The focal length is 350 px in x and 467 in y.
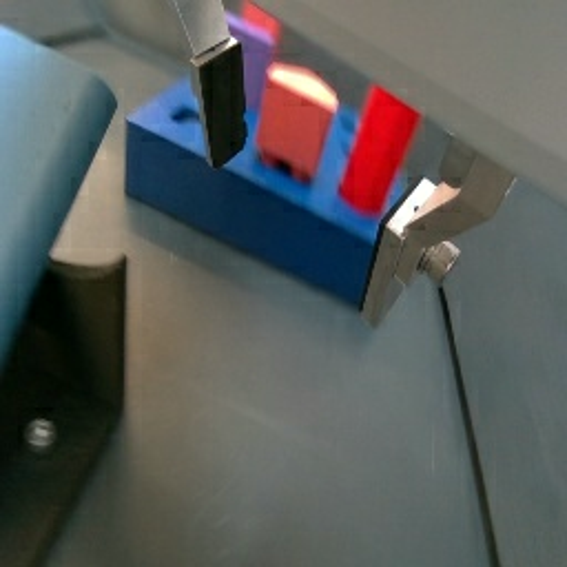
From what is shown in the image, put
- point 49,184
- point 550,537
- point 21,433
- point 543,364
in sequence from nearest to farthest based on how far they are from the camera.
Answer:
point 49,184 → point 21,433 → point 550,537 → point 543,364

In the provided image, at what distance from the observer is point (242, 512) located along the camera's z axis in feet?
0.548

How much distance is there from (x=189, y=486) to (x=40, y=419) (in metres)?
0.072

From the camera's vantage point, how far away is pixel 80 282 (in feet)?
0.452

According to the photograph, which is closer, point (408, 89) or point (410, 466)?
point (408, 89)

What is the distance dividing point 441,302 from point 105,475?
0.984 ft

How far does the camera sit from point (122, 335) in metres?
0.153

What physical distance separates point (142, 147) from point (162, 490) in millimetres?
191

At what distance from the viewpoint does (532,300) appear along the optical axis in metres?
0.268

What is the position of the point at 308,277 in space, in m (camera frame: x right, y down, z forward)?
(0.026, -0.003, 0.286)

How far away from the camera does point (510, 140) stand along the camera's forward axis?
0.224 feet

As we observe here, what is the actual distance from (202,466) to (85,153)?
122mm

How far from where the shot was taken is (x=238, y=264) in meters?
0.277

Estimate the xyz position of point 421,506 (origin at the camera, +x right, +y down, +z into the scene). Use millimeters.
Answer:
(83, 96, 197)

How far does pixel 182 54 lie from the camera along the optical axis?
0.501 m

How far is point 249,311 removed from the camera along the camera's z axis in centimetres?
24.9

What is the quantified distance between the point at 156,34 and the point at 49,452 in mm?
484

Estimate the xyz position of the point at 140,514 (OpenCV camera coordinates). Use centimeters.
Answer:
(-6.1, 7.8, 15.4)

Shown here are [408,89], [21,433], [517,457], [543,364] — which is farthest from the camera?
[543,364]

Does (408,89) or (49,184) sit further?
(49,184)

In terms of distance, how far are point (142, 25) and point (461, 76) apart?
21.57 inches

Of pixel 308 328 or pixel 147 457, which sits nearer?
pixel 147 457

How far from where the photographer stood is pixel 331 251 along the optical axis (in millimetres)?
272
